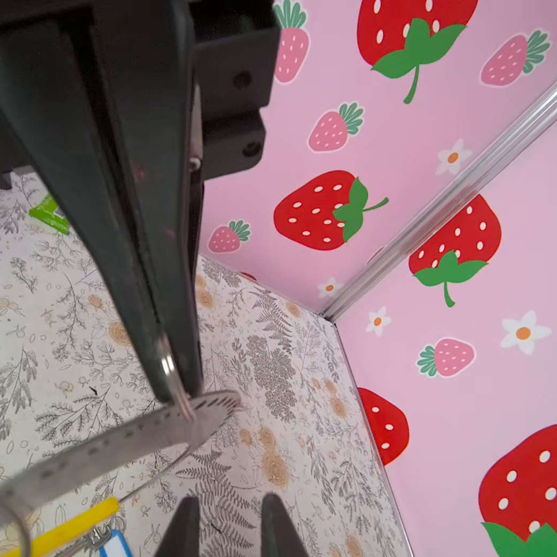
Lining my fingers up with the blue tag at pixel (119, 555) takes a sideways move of 3.8 inches left.
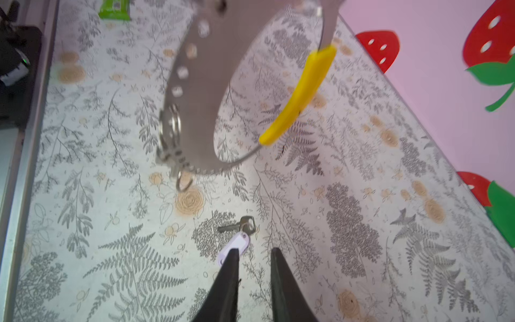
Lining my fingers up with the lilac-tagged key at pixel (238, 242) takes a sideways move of 0.8 inches left.
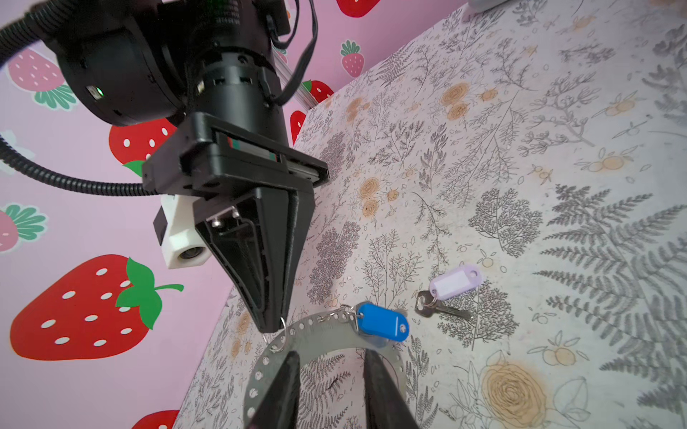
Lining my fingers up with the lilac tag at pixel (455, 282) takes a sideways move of 4.8 inches right.
